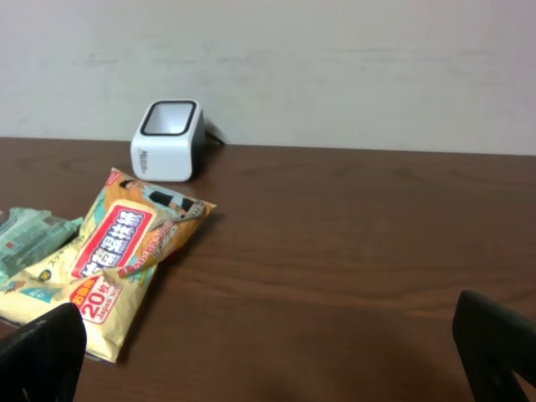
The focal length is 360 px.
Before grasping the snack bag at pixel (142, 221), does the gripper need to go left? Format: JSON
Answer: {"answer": true}
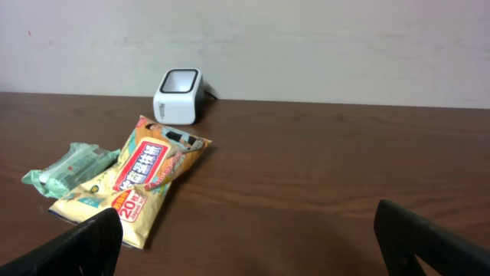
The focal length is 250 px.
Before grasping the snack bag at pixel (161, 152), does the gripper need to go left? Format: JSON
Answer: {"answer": true}
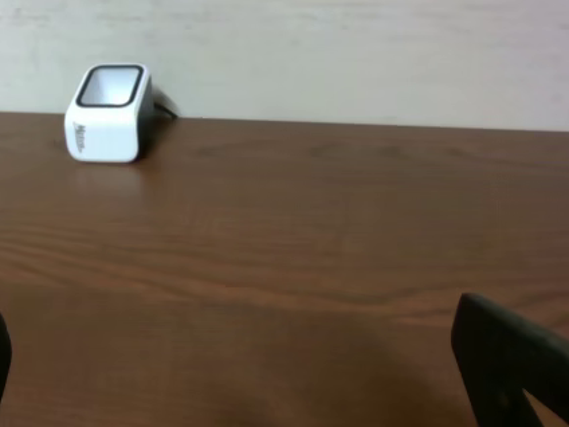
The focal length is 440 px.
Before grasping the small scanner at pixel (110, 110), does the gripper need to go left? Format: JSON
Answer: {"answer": true}
